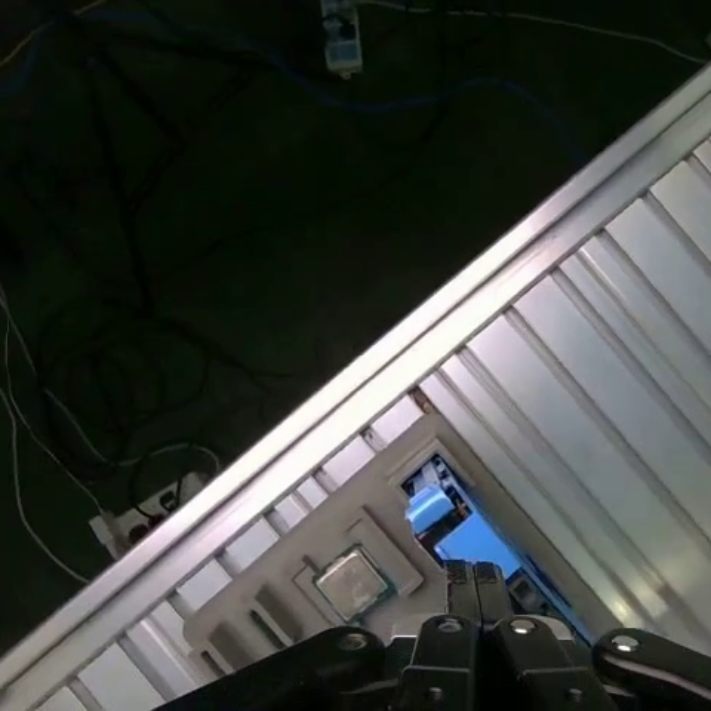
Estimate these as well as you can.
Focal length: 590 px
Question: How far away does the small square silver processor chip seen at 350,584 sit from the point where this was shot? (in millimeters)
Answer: It's 348 millimeters away.

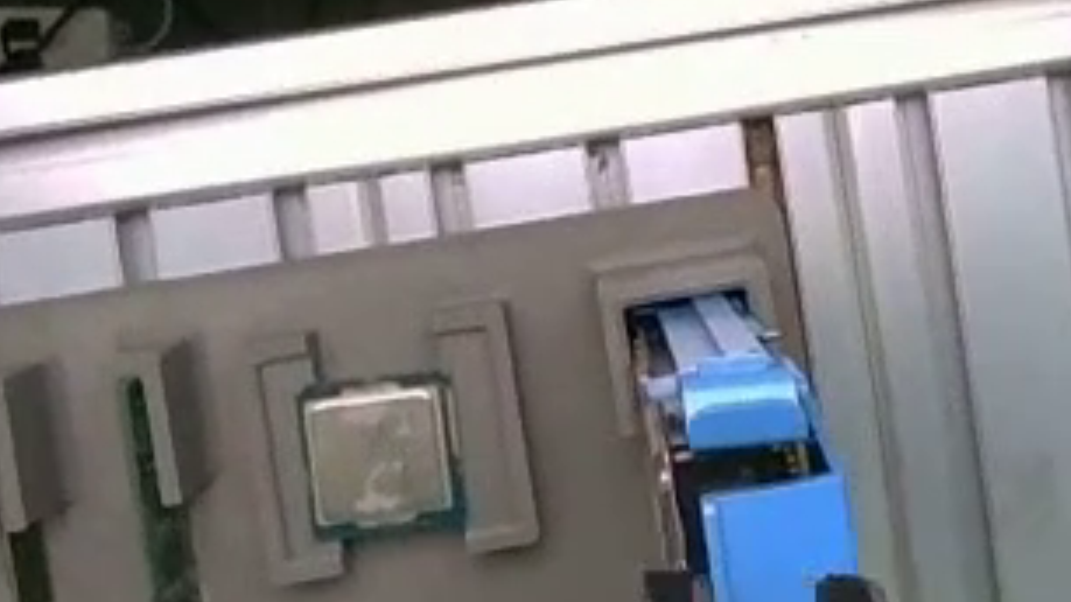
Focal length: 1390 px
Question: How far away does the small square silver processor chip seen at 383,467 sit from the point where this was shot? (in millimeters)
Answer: It's 327 millimeters away.

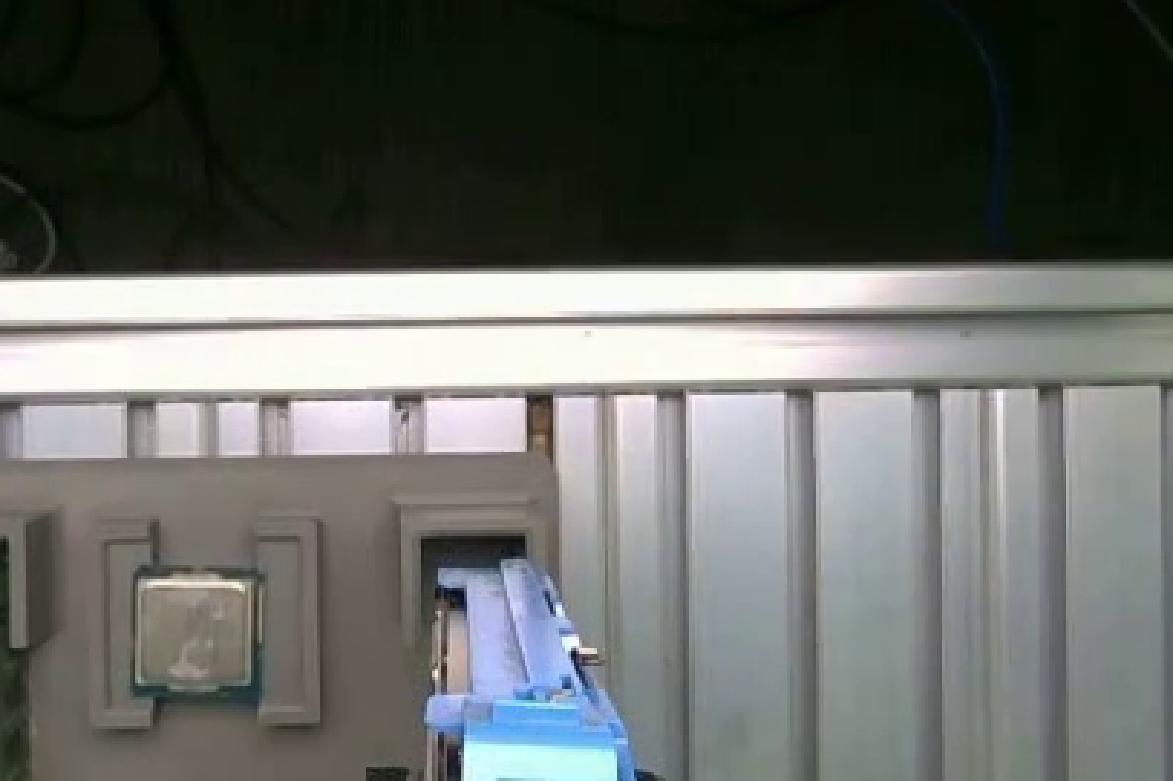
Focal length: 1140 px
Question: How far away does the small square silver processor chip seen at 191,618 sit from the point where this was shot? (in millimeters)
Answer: It's 320 millimeters away.

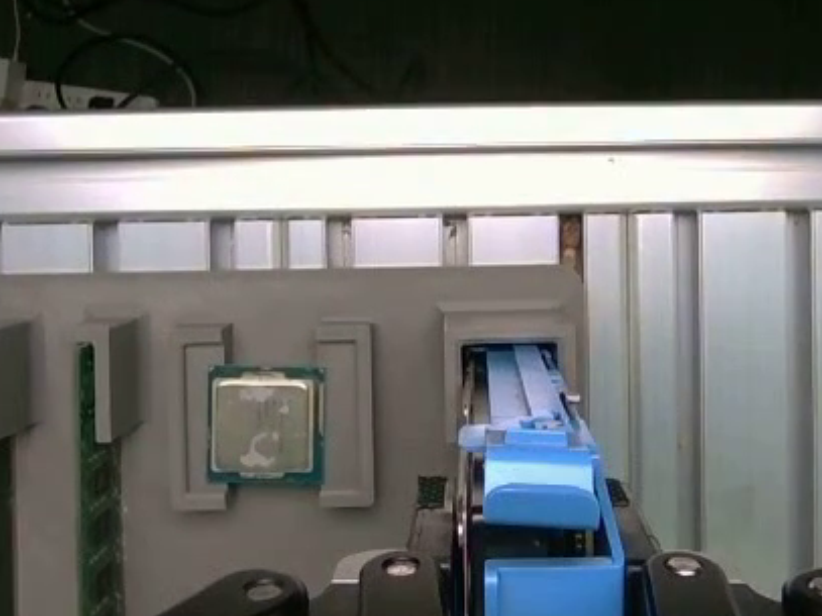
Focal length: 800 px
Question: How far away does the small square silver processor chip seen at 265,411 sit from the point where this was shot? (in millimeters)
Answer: It's 252 millimeters away.

